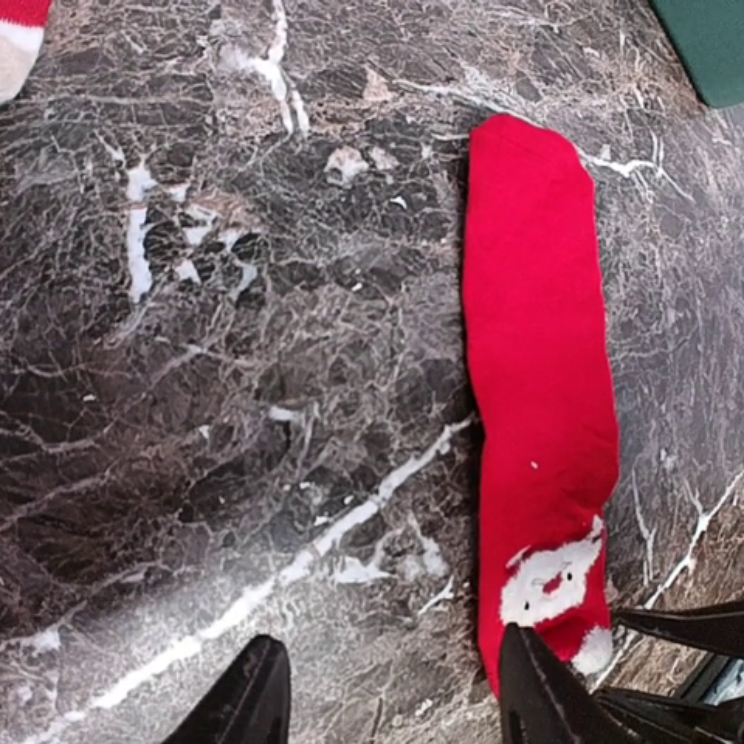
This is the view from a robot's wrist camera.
<question>How far off are the gripper fingertips from the red sock at <535, 306> in inches?</question>
<answer>6 inches.</answer>
<question>If the hand keeps moving straight where it points, how far until the fingertips are level with the face motif in inches?</question>
<answer>3 inches.</answer>
